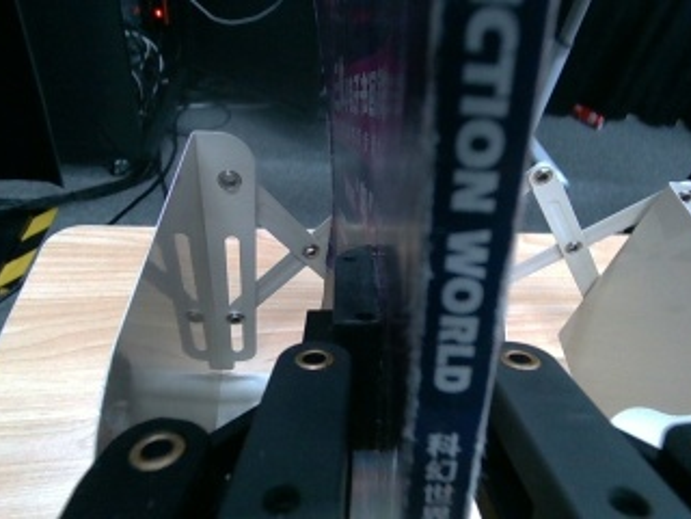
In camera coordinates, the white folding rack at (210,249) has a depth of 0.7 feet.
From the viewpoint of this photo, the point at (65,76) is 4.1 feet away.
When the point at (68,59) and the point at (35,299) are compared by distance to the camera, the closer is the point at (35,299).
Depth comparison of the point at (80,174) and the point at (39,48): the farther is the point at (80,174).
By my estimate, the point at (130,109) is 4.4 feet from the camera.
In this image, the depth of the point at (275,386) is roughly 0.2 feet.
